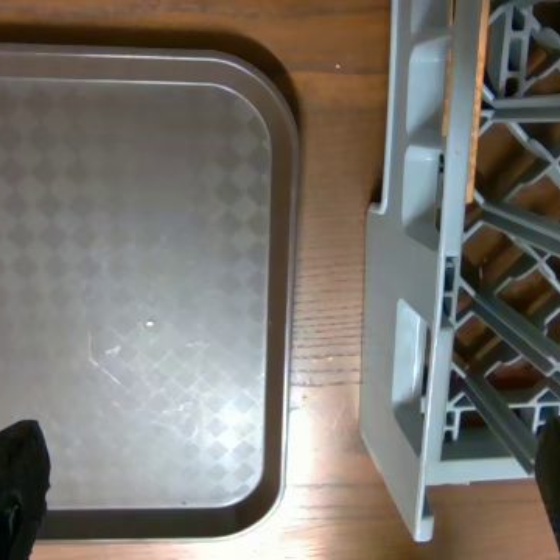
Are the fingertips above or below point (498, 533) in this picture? above
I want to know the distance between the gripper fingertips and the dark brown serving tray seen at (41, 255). 0.239 m
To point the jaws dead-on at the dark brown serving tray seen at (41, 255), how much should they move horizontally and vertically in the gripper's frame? left by 0.137 m, down by 0.036 m
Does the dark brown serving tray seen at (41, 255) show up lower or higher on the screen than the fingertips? higher
